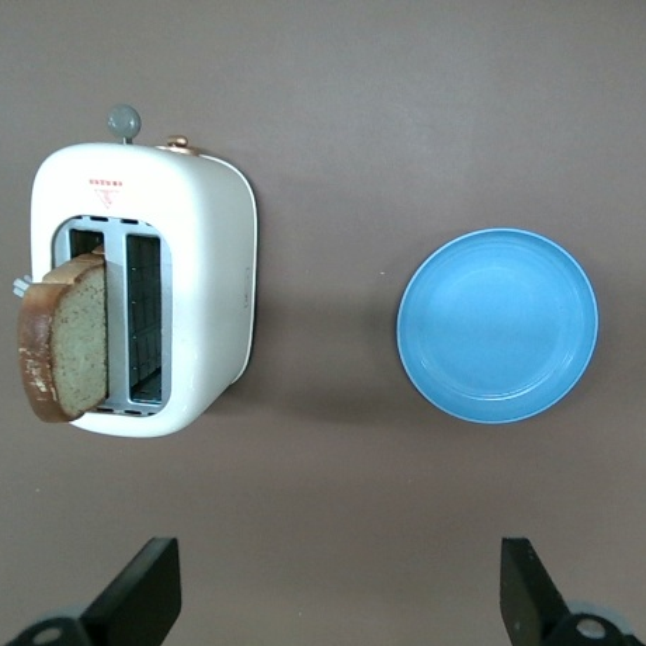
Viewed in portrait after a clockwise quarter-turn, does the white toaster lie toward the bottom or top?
Top
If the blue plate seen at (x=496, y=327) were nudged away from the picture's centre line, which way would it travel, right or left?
Right
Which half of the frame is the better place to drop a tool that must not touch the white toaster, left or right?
Right
